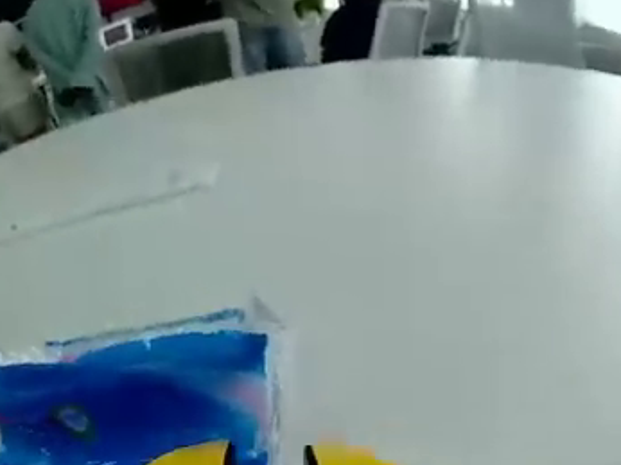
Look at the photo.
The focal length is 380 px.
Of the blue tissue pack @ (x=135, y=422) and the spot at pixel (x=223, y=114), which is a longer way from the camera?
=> That would be the spot at pixel (x=223, y=114).
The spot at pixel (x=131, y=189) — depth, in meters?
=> It's roughly 0.359 m from the lens.
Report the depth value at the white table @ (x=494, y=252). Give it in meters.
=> It's roughly 0.216 m from the lens.
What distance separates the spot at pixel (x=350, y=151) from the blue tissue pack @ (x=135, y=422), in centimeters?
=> Roughly 30.6 cm.
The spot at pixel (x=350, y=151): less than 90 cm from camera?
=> Yes
